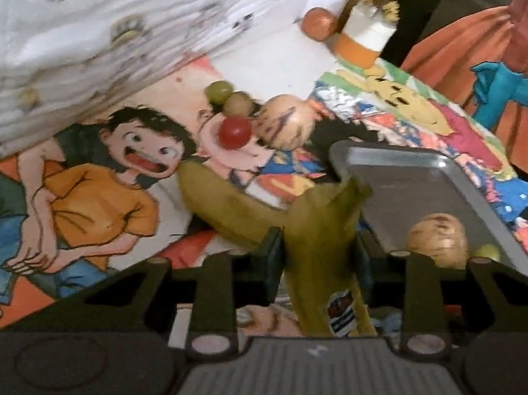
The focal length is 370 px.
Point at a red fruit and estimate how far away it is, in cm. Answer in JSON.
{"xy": [235, 133], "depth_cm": 29.9}
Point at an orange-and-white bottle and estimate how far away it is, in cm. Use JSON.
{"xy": [362, 39], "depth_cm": 60.5}
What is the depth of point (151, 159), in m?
0.251
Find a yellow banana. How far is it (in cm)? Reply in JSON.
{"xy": [325, 251], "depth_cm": 12.4}
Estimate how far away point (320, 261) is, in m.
0.123
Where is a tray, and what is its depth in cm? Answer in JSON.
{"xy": [419, 182], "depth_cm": 40.8}
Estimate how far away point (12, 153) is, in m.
0.164
